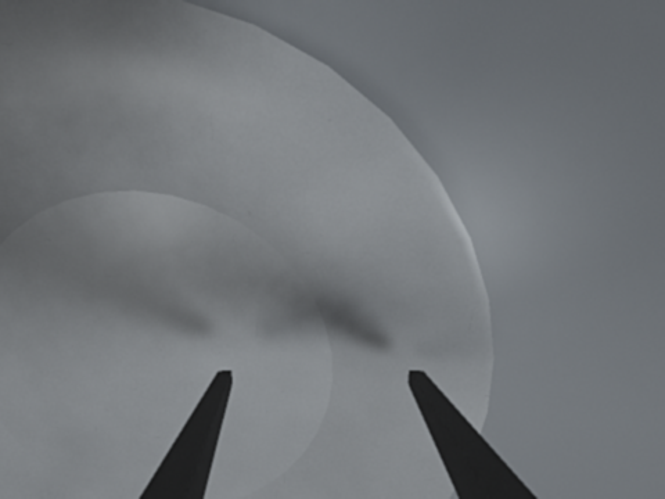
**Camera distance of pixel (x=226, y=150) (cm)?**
roughly 9.2 cm

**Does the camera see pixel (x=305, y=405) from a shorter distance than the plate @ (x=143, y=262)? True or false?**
false

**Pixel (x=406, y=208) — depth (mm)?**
roughly 97 mm

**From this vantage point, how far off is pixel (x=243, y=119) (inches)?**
roughly 3.5 in

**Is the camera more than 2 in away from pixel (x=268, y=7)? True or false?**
true

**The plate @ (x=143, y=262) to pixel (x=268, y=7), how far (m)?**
roughly 0.085 m

